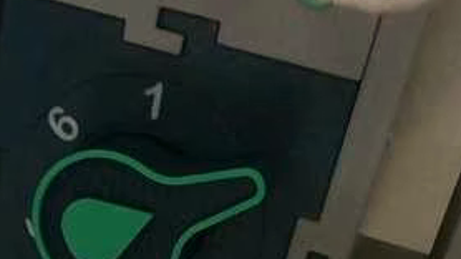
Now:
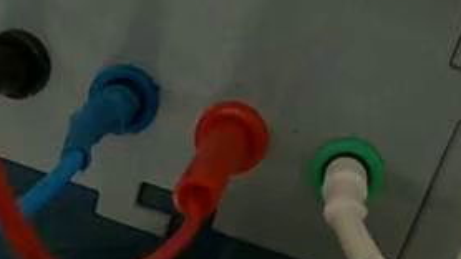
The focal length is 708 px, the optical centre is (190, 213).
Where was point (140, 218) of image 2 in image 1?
[158, 40]
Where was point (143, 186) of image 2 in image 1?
[161, 11]
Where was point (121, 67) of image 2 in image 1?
out of view
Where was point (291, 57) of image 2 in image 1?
out of view
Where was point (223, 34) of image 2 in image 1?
out of view
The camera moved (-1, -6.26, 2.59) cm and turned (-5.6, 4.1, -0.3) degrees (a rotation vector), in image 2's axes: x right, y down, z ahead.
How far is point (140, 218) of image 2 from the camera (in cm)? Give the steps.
Match in image 1: (158, 40)
Lens distortion: small
Corrected for the turn = (158, 40) rotated by (5.6, -4.1, 0.3) degrees = (106, -37)
Parallax in y = -37 - 218 = -255 px
Pixels from centre = -37 - 213 = -250 px
Depth = (focal length × move down - pixels from centre × move ahead) / parallax = (708 × (-6.26) - (-250) × 2.59) / (-255) = (-4432.08 - (-647.5)) / (-255) = -3784.58 / (-255) = 14.8 cm
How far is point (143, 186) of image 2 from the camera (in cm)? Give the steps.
Match in image 1: (161, 11)
Lens distortion: small
Corrected for the turn = (161, 11) rotated by (5.6, -4.1, 0.3) degrees = (109, -68)
Parallax in y = -68 - 186 = -254 px
Pixels from centre = -68 - 213 = -281 px
Depth = (focal length × move down - pixels from centre × move ahead) / parallax = (708 × (-6.26) - (-281) × 2.59) / (-254) = (-4432.08 - (-727.79)) / (-254) = -3704.29 / (-254) = 14.6 cm
